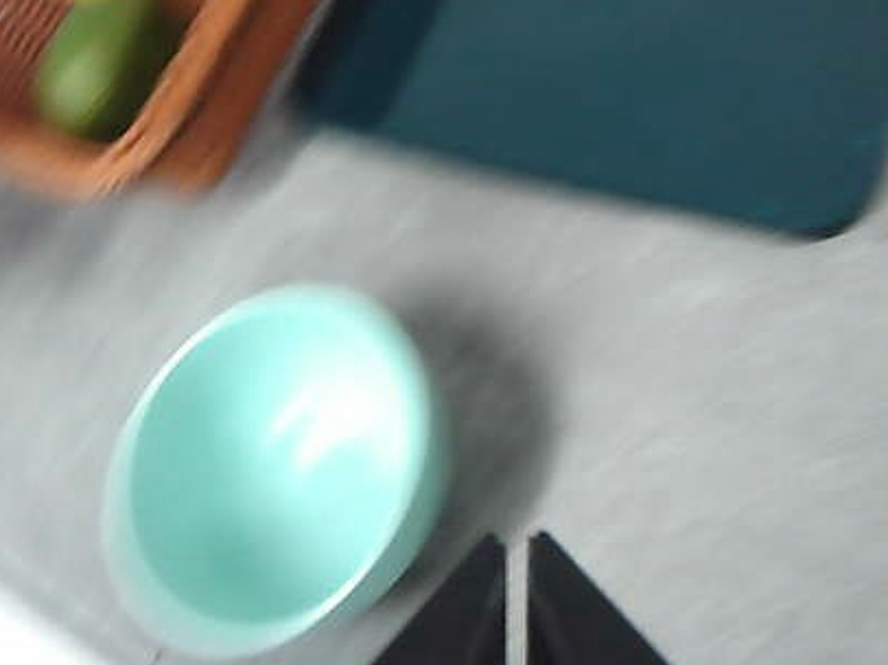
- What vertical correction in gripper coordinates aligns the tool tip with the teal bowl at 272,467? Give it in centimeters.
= 11.5 down
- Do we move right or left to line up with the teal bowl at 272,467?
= left
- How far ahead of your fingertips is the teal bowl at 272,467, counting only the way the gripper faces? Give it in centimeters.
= 23.1
